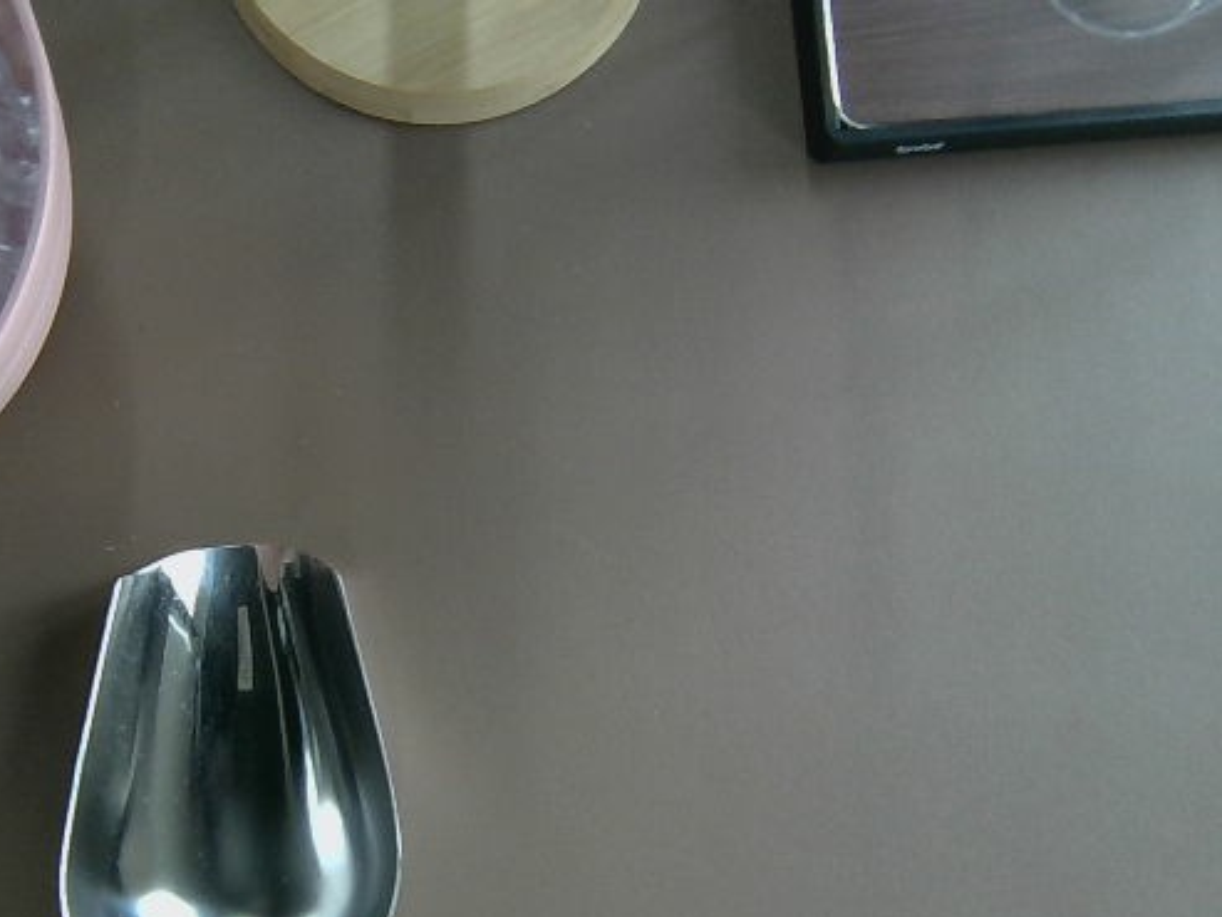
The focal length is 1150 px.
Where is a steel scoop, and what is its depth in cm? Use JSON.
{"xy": [231, 836], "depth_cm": 34.2}
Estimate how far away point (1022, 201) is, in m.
0.381
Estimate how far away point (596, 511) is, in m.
0.374
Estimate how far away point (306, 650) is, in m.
0.352
